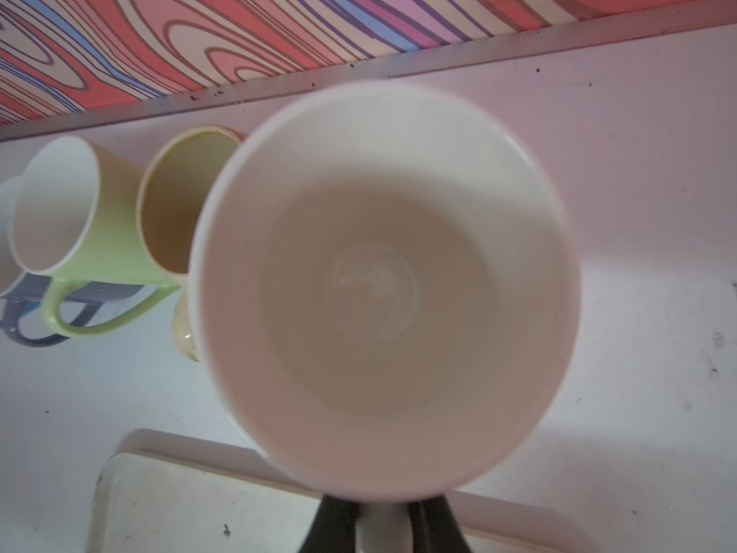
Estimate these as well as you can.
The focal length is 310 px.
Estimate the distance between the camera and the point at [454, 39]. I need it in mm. 252 mm
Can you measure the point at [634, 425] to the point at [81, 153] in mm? 357 mm
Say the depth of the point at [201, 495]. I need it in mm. 247 mm
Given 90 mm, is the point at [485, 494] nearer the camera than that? No
